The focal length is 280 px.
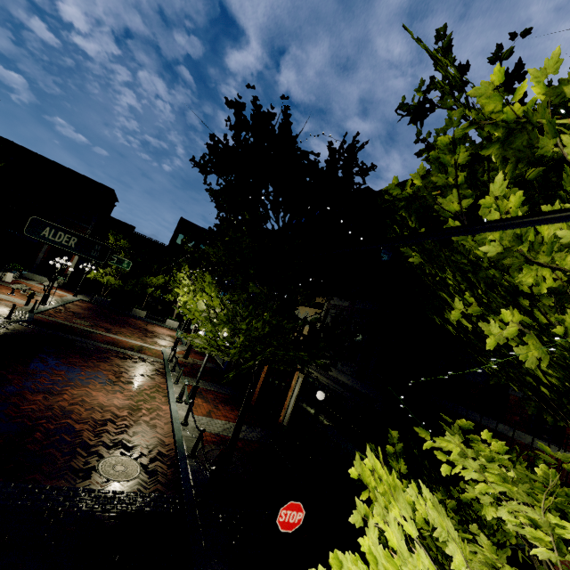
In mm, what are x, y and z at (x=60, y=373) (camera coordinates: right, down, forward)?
(-8618, 3396, 10922)

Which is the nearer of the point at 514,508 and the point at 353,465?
the point at 514,508

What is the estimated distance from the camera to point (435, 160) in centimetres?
254

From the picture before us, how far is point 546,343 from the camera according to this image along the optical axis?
1.67 metres

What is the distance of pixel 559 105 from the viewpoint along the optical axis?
94.7 inches

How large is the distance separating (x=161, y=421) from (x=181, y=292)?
37.0ft

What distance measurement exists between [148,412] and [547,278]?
1192 centimetres

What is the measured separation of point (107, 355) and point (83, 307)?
13323 mm

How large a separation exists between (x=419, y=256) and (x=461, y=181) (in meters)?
0.66

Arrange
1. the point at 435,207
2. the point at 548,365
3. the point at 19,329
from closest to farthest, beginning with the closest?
the point at 548,365 < the point at 435,207 < the point at 19,329

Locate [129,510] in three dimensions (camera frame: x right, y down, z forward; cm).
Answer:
(-323, 469, 593)

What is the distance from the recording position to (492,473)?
1726mm

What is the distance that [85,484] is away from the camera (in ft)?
20.3

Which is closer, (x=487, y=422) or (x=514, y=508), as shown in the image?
(x=514, y=508)

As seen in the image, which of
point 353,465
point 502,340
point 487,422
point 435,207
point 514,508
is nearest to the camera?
point 514,508

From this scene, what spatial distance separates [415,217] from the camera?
8.29 feet

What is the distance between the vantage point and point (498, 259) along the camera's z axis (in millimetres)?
1445

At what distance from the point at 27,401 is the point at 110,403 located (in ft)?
7.71

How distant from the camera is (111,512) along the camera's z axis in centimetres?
572

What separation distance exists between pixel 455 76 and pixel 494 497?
187 inches

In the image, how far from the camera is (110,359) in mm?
14625

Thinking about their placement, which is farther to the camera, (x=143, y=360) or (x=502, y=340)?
(x=143, y=360)

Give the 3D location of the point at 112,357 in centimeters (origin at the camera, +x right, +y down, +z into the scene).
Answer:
(-907, 382, 1499)
